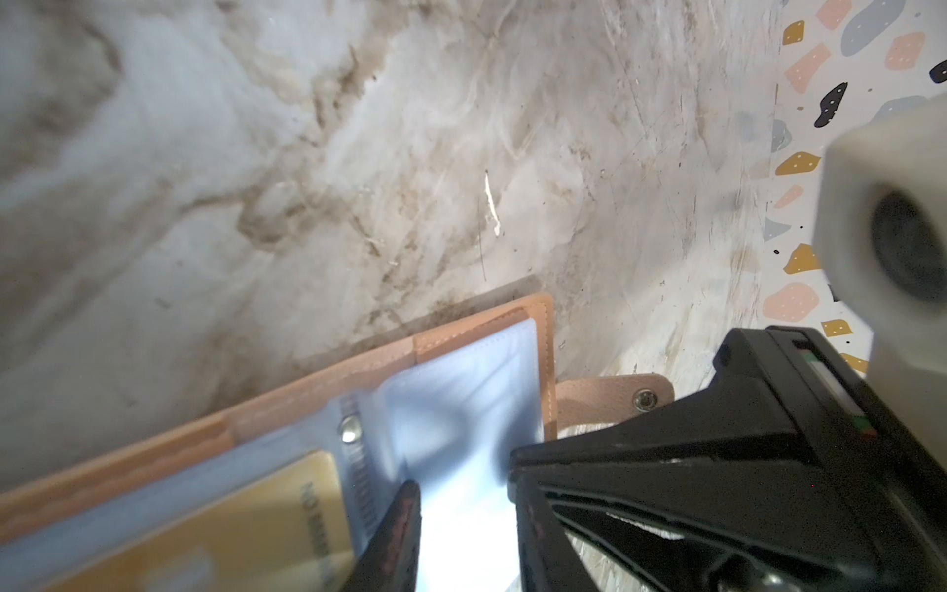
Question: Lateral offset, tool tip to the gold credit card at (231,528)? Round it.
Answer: 4 centimetres left.

